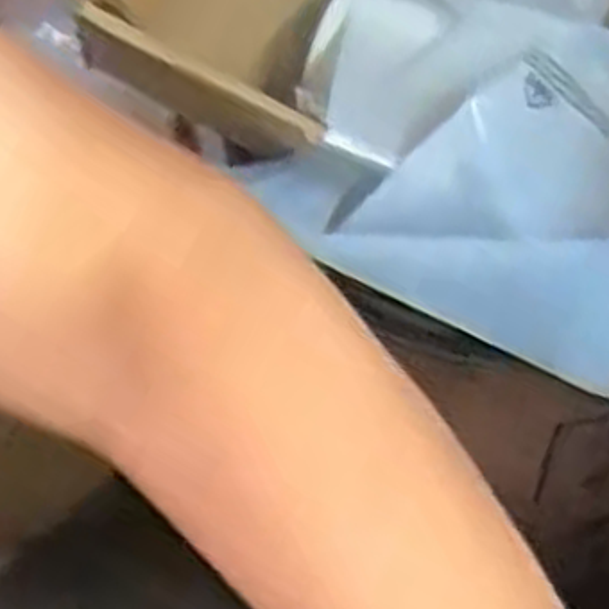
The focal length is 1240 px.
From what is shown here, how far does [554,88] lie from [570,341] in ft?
0.560

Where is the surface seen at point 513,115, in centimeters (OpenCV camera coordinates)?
(10.3, -9.4, 60.8)

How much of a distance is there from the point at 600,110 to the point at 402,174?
139mm

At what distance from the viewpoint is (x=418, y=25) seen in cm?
69.1

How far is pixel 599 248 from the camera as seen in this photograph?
53.4 centimetres

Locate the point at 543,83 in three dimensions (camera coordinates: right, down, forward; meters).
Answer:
(0.123, -0.114, 0.630)

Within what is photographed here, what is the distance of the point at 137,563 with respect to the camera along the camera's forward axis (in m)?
1.000

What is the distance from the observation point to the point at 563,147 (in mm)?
609

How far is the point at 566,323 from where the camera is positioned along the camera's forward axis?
52.2 cm

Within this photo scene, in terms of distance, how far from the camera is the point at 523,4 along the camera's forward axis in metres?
0.696

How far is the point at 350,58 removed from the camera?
680 millimetres

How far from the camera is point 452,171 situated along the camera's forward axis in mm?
585

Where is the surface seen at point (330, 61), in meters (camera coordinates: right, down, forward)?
(0.015, -0.133, 0.678)

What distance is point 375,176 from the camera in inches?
22.94

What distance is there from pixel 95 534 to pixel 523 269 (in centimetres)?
57.1
